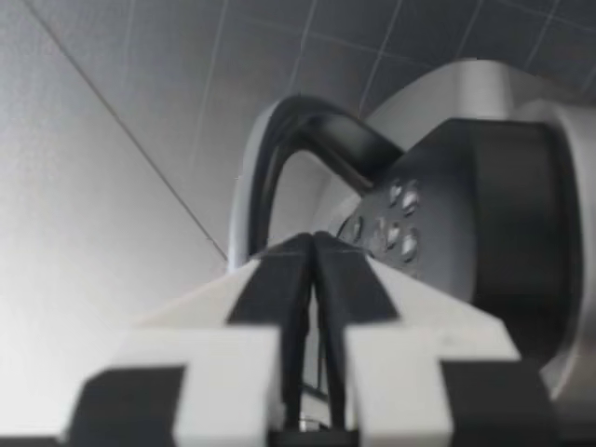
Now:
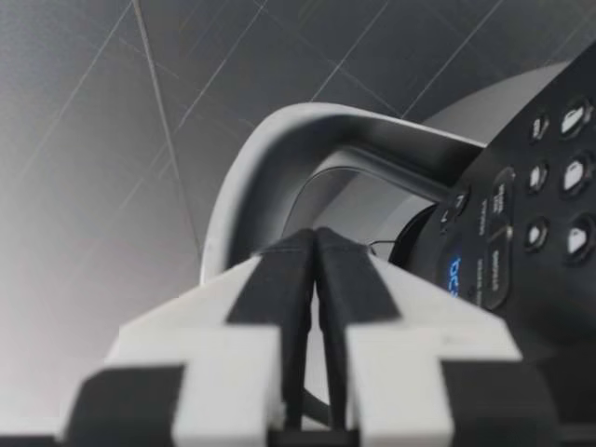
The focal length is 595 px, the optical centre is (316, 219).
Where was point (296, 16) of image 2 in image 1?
[236, 98]
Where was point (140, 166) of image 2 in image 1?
[173, 233]
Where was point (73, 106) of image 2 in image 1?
[113, 210]
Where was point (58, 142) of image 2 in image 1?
[113, 235]
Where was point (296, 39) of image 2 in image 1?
[243, 113]
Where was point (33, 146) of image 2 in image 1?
[100, 242]
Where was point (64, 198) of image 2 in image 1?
[133, 269]
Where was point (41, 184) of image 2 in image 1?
[114, 264]
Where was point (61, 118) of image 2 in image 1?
[109, 220]
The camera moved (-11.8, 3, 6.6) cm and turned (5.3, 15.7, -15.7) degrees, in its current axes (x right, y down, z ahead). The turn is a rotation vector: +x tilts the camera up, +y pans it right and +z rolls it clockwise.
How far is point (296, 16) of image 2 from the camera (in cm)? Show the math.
Same point in image 1: (236, 98)
Lens distortion: small
With the camera's turn undone = (236, 98) rotated by (-5.3, -15.7, 15.7) degrees = (96, 107)
Parallax in x = 96 − 296 = -200 px
Pixels from centre = 96 − 316 = -220 px
Depth = (focal length × move right − pixels from centre × move ahead) ÷ parallax = (595 × (-11.8) − (-220) × 6.6) ÷ (-200) = (-7021 − (-1452)) ÷ (-200) = -5569 ÷ (-200) = 27.8 cm
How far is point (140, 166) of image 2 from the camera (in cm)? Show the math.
Same point in image 1: (173, 233)
Lens distortion: small
With the camera's turn undone = (173, 233) rotated by (-5.3, -15.7, 15.7) degrees = (-22, 225)
Parallax in x = -22 − 140 = -162 px
Pixels from centre = -22 − 316 = -338 px
Depth = (focal length × move right − pixels from centre × move ahead) ÷ parallax = (595 × (-11.8) − (-338) × 6.6) ÷ (-162) = (-7021 − (-2230.8)) ÷ (-162) = -4790.2 ÷ (-162) = 29.6 cm
